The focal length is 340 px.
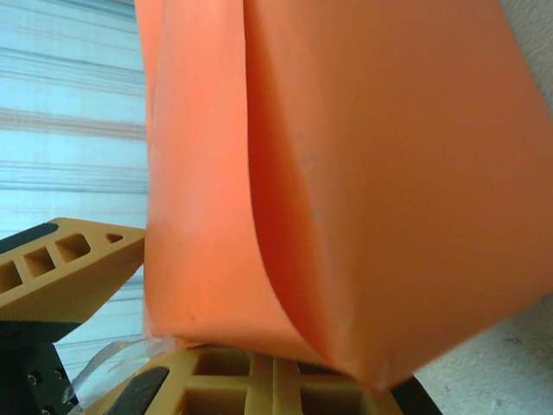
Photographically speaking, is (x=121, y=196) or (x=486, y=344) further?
(x=121, y=196)

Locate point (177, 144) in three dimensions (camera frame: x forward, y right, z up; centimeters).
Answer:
(7.9, -2.3, 1.4)

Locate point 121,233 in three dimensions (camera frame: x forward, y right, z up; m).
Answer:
(0.136, -0.061, -0.011)

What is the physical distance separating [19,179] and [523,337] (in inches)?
28.14

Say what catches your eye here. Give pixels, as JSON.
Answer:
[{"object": "paper", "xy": [389, 173]}]

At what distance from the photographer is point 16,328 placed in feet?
0.426

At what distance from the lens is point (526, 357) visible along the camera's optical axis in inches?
3.20

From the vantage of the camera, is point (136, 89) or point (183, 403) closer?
point (183, 403)

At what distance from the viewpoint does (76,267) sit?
12.5 centimetres

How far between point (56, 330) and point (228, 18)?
0.156 m

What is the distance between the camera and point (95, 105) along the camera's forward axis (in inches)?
24.83

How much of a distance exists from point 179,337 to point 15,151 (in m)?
0.663

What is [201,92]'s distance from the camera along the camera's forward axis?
6.7 centimetres

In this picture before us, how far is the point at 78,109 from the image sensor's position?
0.618 metres

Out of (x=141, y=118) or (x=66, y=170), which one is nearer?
(x=66, y=170)

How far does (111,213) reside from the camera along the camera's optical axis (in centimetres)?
64.9

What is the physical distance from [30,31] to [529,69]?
743 millimetres

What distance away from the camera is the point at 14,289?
0.118 meters
